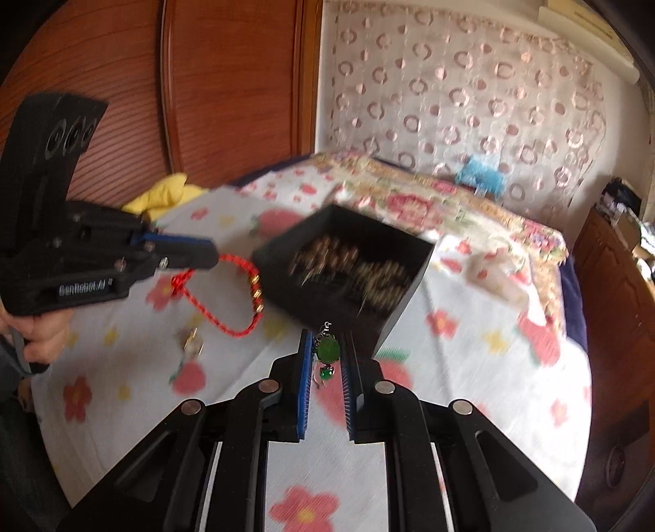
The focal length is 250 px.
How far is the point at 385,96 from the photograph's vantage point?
1.584 m

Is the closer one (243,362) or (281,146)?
(243,362)

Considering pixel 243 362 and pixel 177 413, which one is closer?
pixel 177 413

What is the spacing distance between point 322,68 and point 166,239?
2.351m

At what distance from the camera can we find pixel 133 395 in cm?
15.4

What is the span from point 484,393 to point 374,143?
6.988 ft

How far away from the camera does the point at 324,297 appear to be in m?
0.178

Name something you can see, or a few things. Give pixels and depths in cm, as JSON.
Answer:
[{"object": "green stone pendant", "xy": [328, 350], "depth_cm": 11.3}, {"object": "box", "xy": [414, 262], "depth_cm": 24.8}]

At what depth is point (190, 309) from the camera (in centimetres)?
23.1

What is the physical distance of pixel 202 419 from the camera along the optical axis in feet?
0.195

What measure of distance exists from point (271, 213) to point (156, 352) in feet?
0.838

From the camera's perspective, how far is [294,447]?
14.6 centimetres

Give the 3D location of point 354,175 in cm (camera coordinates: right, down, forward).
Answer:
(13.6, -49.3, 116.4)

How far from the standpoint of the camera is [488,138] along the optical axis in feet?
4.465

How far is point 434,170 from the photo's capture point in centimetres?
175.1

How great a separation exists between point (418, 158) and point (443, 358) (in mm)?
1970

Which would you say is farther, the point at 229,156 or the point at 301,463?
the point at 229,156

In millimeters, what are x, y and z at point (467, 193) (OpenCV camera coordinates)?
(733, -430, 1117)
